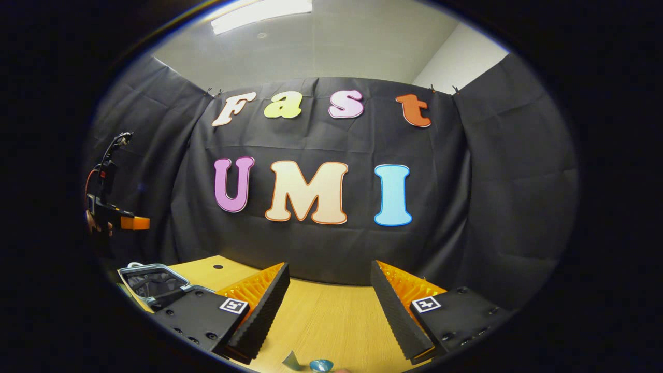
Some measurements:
Is point (x=377, y=289) more in the foreground than point (x=279, y=135)?
a. Yes b. No
a.

How much distance separates the camera from point (x=469, y=244)?
a. 0.644 metres b. 1.005 metres c. 0.413 metres d. 1.567 metres
a.

How far is point (x=283, y=157) from where the picture was taken?
a. 1.340 metres b. 0.475 metres c. 2.249 metres d. 0.798 metres
d.

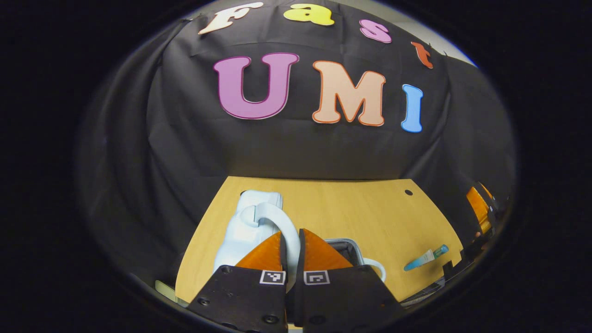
Is point (x=272, y=136) more in the foreground than point (x=416, y=162)?
a. No b. Yes
b.

How much distance separates the camera from the wooden table at (x=351, y=208)?
a. 1.202 metres b. 0.551 metres
b.

How far is point (x=200, y=132) from where the picture was taken?
a. 1.126 metres b. 2.425 metres c. 0.523 metres
c.

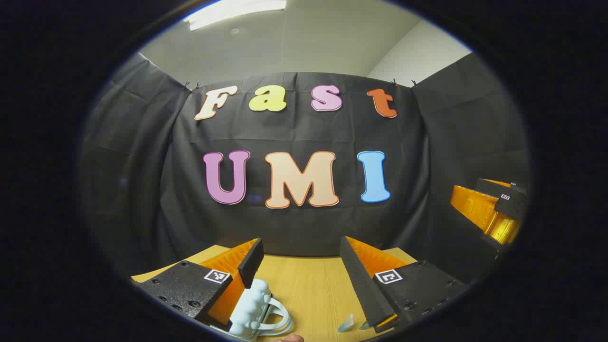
Is point (x=327, y=279) more in the foreground than point (x=308, y=113)?
a. Yes b. No
a.

How much distance separates the camera from point (x=193, y=105)?
a. 1.223 metres b. 0.752 metres c. 0.462 metres d. 1.989 metres
b.

How far is point (x=268, y=110) from where the picture was taken?
a. 0.756 metres b. 0.381 metres c. 0.096 metres d. 0.192 metres
a.

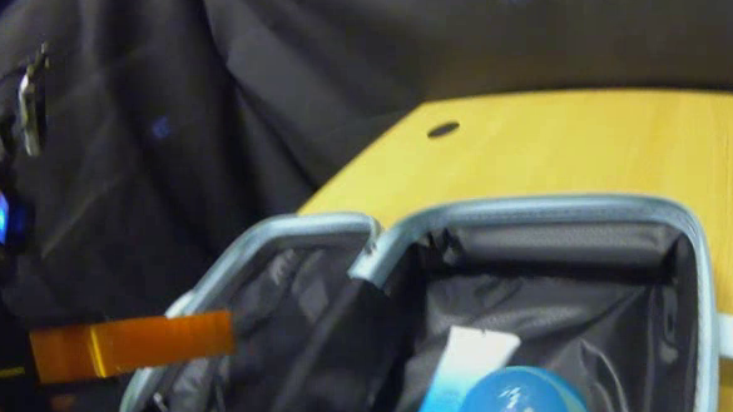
Is point (x=397, y=212) more in the foreground than point (x=405, y=114)?
a. Yes b. No
a.

How much distance separates the camera from point (x=604, y=293)?
a. 0.141 metres b. 0.255 metres
b.

How far is point (x=445, y=64) from where the picture was taken?
a. 0.462 metres b. 0.679 metres c. 0.314 metres d. 0.214 metres
b.

